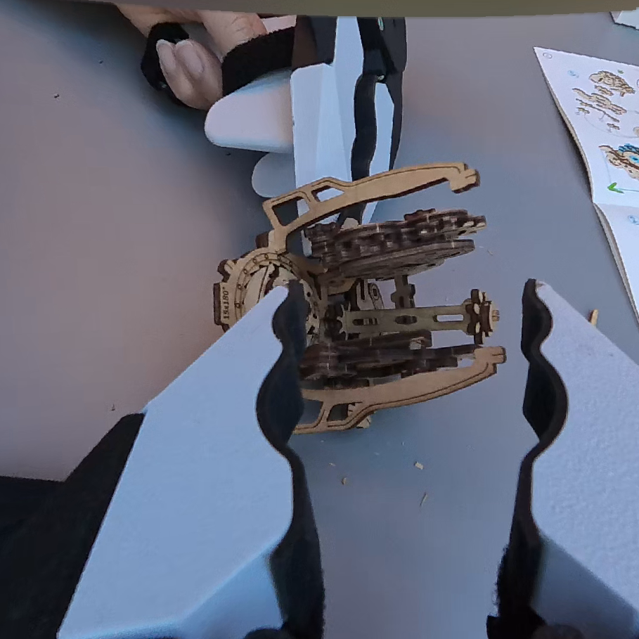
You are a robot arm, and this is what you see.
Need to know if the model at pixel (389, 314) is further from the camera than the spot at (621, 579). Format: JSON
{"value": true}
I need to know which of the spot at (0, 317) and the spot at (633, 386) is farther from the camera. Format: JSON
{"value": "spot at (0, 317)"}
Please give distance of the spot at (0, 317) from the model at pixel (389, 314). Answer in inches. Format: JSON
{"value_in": 5.5}
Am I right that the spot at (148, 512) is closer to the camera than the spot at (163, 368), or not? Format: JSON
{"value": true}
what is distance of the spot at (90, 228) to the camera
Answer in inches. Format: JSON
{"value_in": 9.8}
